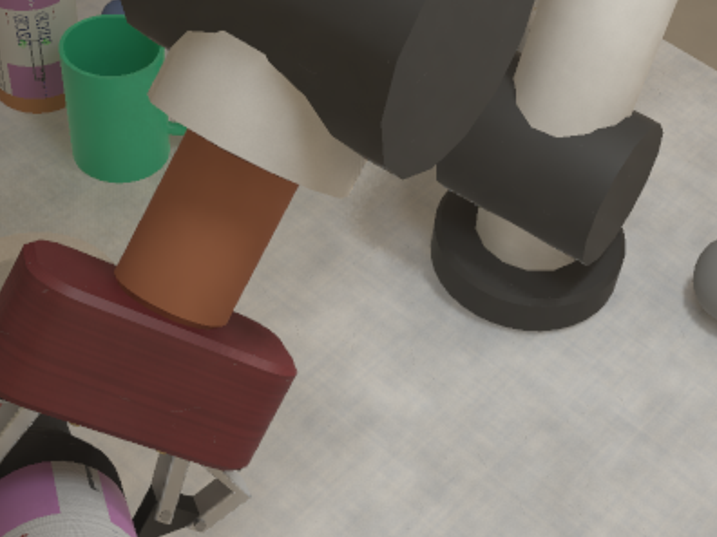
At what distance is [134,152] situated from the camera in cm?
93.4

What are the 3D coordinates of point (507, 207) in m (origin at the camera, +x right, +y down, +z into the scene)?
(0.098, -0.040, 0.827)

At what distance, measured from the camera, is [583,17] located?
75.4 cm

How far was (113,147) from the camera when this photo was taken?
92.5cm

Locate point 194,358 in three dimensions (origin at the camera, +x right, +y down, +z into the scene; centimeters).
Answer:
(-5.9, 3.3, 47.1)

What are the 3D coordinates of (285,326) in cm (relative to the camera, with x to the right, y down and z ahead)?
(-4.9, 3.9, 87.6)

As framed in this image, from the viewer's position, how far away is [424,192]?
969 mm

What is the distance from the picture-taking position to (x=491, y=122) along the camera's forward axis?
0.811 m

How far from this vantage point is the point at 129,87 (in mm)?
887

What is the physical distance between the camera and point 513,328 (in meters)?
0.882

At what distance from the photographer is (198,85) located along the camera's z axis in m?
0.443

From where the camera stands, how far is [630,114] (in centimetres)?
80.8
